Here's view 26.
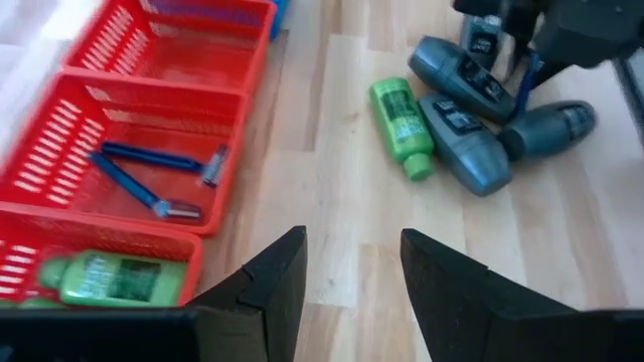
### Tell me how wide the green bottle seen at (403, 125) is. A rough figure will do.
A gripper closing on the green bottle seen at (403, 125) needs an opening of about 37 mm.

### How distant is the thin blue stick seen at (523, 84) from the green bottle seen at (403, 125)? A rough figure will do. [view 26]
Taking depth into account, the green bottle seen at (403, 125) and the thin blue stick seen at (523, 84) are 131 mm apart.

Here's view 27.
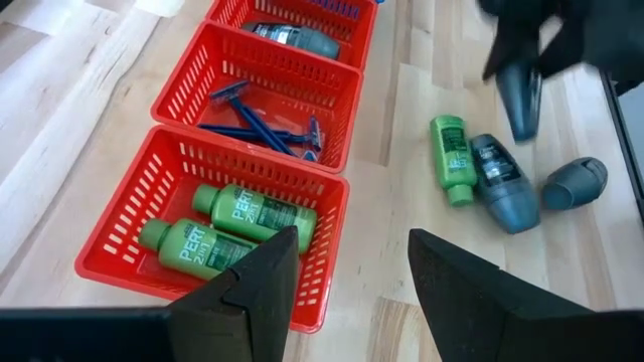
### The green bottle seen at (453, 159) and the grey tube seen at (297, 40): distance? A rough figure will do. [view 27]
The grey tube seen at (297, 40) lies at a distance from the green bottle seen at (453, 159) of about 196 mm.

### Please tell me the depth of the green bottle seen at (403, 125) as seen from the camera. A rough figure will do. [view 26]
The camera sees the green bottle seen at (403, 125) at a depth of 279 mm.

